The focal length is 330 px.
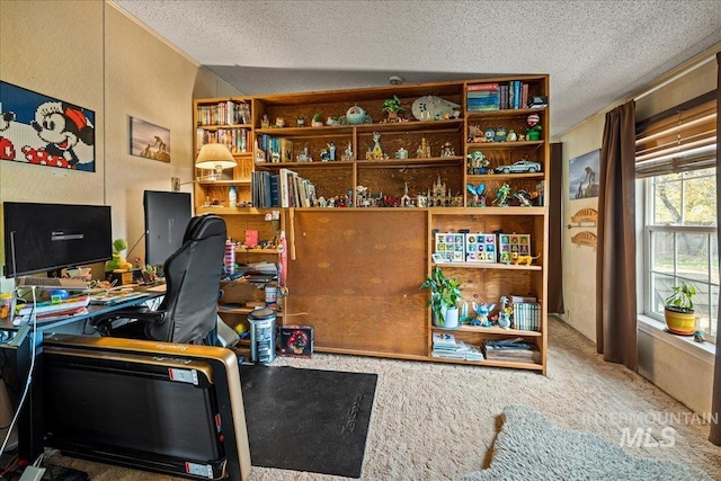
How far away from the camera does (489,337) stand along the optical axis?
3.00m

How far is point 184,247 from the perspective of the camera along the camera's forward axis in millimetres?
1730

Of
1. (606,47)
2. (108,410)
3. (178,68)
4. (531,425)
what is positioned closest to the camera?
(108,410)

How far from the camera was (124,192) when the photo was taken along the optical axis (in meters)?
2.45

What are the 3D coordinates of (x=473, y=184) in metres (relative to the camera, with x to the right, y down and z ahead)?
(1.04, -0.52, 3.01)

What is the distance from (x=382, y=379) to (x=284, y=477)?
115cm

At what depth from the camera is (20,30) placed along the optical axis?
1.77 meters

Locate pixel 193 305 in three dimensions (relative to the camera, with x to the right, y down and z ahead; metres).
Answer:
(-0.94, 0.37, 1.84)

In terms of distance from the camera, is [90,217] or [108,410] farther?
[90,217]

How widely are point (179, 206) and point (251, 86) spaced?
1618mm

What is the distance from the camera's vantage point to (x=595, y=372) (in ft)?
9.04

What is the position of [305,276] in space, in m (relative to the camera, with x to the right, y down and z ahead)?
(-0.52, 0.34, 3.11)

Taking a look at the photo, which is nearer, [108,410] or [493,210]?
[108,410]

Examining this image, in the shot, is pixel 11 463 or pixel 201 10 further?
pixel 201 10

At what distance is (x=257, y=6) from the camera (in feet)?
6.97

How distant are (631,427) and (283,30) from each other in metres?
3.50

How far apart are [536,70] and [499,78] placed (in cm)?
36

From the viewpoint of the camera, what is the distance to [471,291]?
3039mm

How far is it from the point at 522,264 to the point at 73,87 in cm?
347

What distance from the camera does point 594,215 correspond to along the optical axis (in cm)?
348

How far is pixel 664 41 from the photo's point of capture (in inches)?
86.7

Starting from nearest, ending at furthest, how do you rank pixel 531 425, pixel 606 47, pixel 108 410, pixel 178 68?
pixel 108 410
pixel 531 425
pixel 606 47
pixel 178 68

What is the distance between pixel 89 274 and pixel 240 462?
60.2 inches
